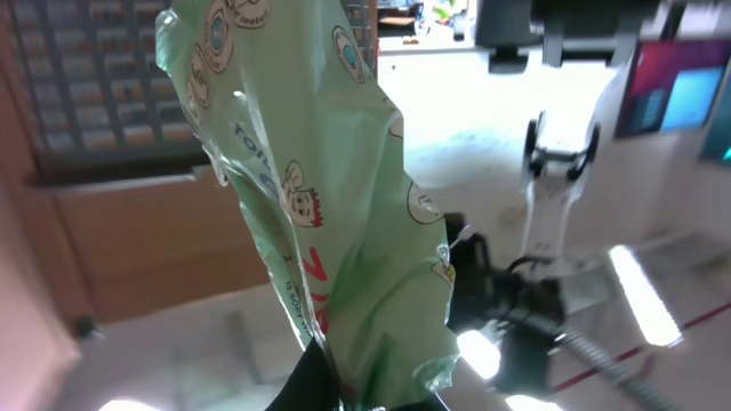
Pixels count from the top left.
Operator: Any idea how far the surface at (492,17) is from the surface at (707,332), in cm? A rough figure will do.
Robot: 236 centimetres
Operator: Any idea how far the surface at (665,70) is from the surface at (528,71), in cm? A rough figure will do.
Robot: 118 centimetres
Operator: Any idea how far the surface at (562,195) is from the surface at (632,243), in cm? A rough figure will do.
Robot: 315 centimetres
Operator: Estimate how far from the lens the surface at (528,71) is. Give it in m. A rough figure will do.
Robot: 2.48 metres
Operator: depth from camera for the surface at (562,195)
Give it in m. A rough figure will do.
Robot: 0.51 metres
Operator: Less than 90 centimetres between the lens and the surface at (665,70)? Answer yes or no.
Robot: No
